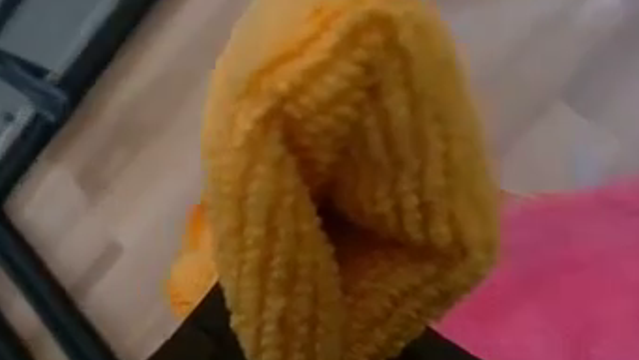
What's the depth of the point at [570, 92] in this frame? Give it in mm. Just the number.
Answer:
355
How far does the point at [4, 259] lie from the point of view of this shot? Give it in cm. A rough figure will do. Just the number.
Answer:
41
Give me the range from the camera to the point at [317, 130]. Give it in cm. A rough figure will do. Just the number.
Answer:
7
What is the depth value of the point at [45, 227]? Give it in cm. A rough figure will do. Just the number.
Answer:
43
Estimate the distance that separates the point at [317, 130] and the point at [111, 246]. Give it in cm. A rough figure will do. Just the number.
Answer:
38
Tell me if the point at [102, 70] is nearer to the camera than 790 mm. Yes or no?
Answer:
Yes.
